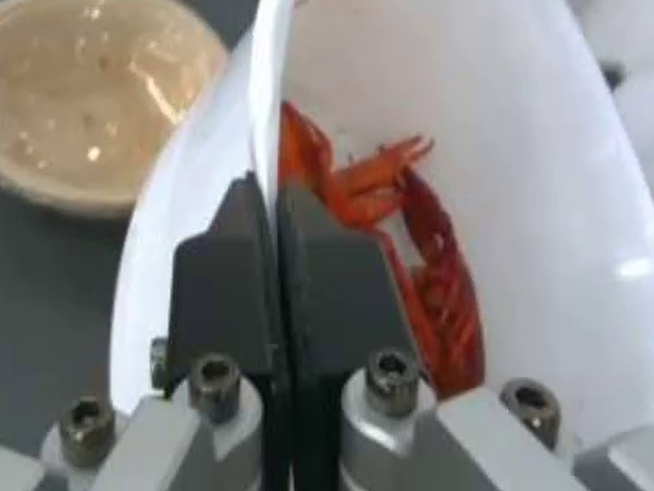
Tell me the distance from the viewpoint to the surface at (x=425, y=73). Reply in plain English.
The depth is 0.265 metres.
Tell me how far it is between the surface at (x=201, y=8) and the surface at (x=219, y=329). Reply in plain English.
Approximately 0.550 metres.
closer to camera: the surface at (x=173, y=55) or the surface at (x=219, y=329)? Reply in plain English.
The surface at (x=219, y=329).
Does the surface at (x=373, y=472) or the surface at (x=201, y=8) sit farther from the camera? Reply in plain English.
The surface at (x=201, y=8) is further away.
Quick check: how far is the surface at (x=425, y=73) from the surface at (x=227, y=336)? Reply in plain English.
That's roughly 0.181 metres.
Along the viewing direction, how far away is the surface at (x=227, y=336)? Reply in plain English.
It's about 0.103 metres away.
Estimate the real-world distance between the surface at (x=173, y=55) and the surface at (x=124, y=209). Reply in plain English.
Looks like 0.127 metres.
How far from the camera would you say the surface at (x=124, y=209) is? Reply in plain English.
Close to 0.423 metres.
